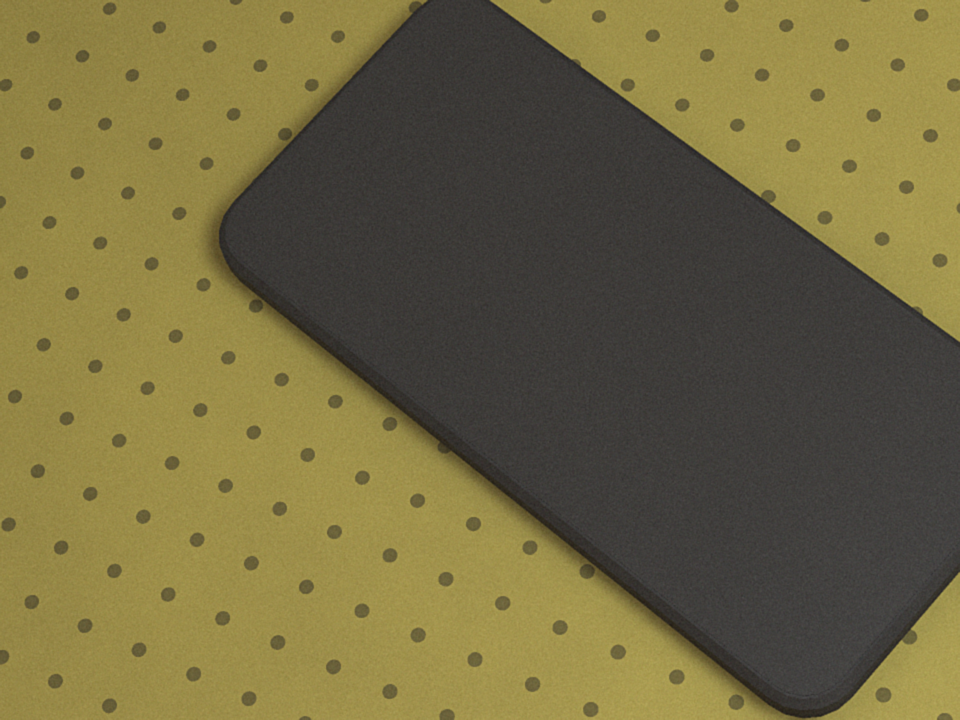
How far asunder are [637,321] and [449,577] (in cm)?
5.6

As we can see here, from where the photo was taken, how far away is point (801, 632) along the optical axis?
51.4cm

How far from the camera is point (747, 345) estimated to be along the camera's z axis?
53.5cm

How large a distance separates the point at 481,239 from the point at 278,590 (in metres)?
0.07

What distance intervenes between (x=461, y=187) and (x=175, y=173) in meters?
0.06

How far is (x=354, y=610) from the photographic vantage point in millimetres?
535

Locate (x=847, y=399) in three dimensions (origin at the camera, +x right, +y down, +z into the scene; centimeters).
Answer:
(6.3, 0.7, 52.8)

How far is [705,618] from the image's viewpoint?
0.52m

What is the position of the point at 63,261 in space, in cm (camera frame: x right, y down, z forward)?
(-7.7, -1.8, 56.9)

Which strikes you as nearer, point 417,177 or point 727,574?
point 727,574

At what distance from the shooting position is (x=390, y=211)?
0.55 metres

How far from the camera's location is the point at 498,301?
1.786ft

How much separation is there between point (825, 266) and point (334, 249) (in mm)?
88

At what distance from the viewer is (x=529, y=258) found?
1.794ft

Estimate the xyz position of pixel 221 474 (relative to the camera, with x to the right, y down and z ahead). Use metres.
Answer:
(-0.046, 0.020, 0.548)

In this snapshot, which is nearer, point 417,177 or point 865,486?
point 865,486

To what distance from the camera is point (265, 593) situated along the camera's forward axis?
538 millimetres

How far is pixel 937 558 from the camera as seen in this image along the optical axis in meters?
0.52

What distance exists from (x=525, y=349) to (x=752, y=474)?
47 mm

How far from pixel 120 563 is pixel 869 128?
0.16 meters
